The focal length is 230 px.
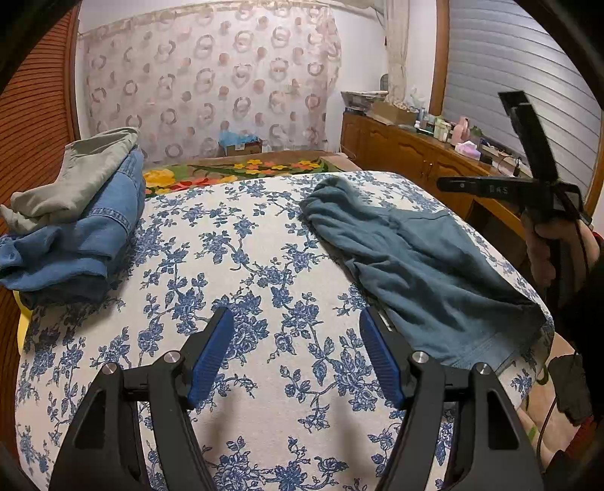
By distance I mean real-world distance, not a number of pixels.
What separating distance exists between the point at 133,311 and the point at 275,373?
0.140 m

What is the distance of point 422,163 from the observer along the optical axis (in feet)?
4.219

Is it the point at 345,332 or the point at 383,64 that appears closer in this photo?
the point at 345,332

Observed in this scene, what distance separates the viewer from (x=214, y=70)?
1.329 metres

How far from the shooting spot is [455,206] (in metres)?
1.120

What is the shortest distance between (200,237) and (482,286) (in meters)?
0.336

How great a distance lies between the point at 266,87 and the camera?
1561 mm

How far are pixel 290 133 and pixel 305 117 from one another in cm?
20.6

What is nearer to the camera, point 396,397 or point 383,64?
point 396,397

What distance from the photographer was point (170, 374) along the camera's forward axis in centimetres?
6.5

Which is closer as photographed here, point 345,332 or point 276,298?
point 345,332

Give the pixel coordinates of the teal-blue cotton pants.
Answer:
(427, 272)

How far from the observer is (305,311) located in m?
0.189

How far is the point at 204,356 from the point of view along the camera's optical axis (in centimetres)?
8.0

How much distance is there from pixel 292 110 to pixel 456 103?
138.4cm

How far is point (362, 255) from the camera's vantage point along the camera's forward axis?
0.218 m

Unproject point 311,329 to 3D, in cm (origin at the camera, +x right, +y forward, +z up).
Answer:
(1.2, 17.7, -5.9)

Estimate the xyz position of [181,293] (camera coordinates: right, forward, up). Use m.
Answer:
(-0.105, 0.193, -0.036)
